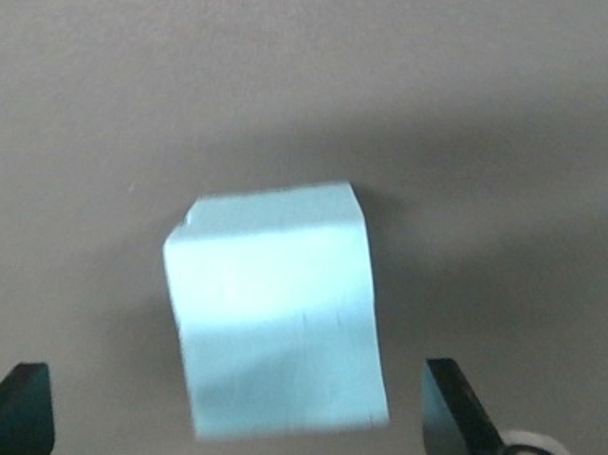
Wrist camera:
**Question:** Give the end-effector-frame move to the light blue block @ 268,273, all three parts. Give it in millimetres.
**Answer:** 7 mm to the right, 30 mm up, 16 mm forward

